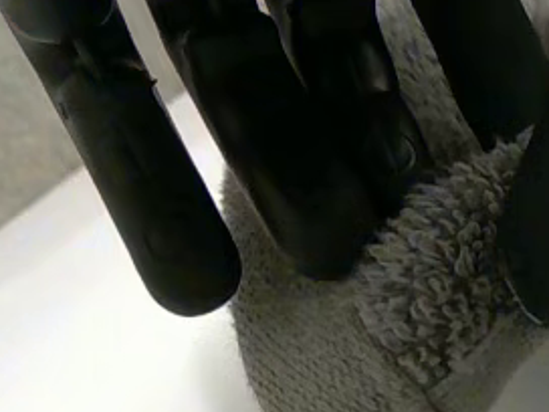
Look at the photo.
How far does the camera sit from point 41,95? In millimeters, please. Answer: 579 millimeters
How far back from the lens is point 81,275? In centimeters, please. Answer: 37.1 centimeters
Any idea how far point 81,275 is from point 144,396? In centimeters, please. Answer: 13.8 centimeters
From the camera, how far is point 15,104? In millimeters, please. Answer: 577 millimeters
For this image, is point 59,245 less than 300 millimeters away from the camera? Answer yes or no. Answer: No
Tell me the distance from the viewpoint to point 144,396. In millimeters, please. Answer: 244 millimeters
